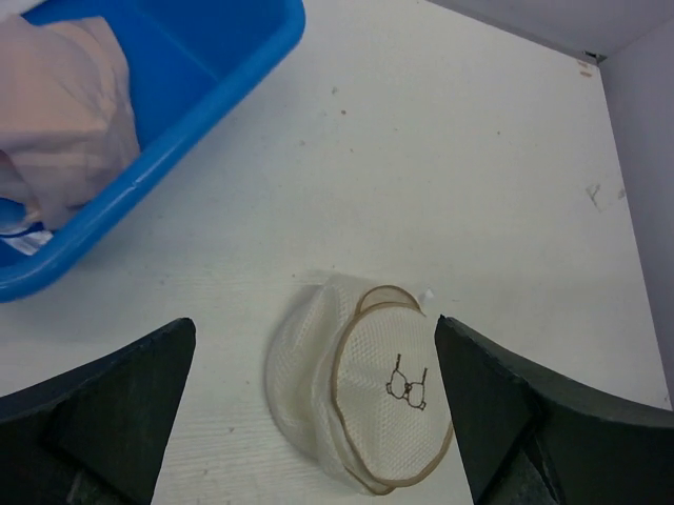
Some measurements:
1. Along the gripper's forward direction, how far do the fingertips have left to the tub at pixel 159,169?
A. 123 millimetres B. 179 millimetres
A. 123 millimetres
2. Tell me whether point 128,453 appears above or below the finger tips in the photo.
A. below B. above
A. below
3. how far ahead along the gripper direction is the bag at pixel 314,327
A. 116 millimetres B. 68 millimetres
A. 116 millimetres
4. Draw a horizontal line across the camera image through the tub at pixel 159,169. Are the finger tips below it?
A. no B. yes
B. yes
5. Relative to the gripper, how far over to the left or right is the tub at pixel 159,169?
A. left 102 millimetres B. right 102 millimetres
A. left 102 millimetres
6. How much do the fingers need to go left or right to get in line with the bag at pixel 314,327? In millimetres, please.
left 17 millimetres
